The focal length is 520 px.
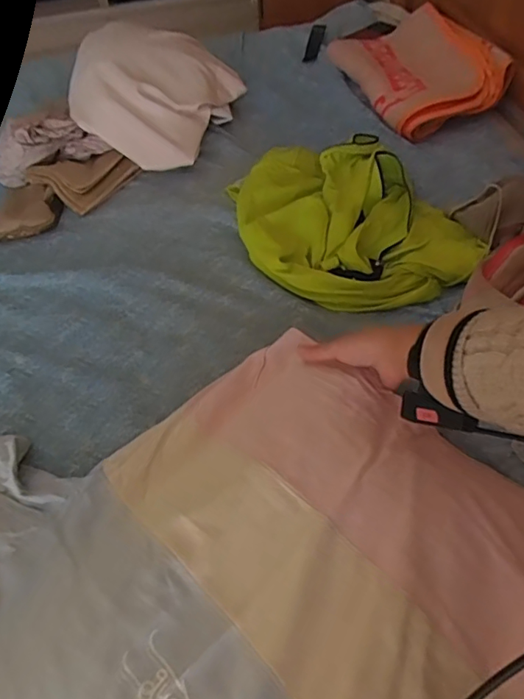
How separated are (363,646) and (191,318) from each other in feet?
1.534

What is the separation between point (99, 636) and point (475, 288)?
1.859 feet

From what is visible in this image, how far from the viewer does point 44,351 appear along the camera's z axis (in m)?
0.731

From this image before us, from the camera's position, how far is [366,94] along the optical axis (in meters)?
1.071

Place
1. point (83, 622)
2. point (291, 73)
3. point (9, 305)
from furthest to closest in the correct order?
point (291, 73) → point (9, 305) → point (83, 622)

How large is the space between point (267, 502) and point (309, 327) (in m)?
0.289

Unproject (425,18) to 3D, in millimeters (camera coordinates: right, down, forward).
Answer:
(340, -689, 1088)

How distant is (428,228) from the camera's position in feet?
2.568

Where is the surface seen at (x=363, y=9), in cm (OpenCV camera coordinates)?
(25.8, -86.6, 133.1)

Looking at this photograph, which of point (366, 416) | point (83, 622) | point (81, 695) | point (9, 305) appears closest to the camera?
point (81, 695)

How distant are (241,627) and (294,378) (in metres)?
0.271

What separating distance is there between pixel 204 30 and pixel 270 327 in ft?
5.935

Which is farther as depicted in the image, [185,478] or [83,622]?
[185,478]

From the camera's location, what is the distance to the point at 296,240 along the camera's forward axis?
811mm

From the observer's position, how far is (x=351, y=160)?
0.894m

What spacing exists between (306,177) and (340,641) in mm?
696

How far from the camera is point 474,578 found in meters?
0.471

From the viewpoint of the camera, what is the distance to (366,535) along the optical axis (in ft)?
1.592

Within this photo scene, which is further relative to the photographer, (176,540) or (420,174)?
(420,174)

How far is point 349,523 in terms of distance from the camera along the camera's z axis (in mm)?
491

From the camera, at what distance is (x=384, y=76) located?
3.437 ft

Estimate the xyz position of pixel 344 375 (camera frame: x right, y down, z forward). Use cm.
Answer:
(9.6, 3.0, 60.3)
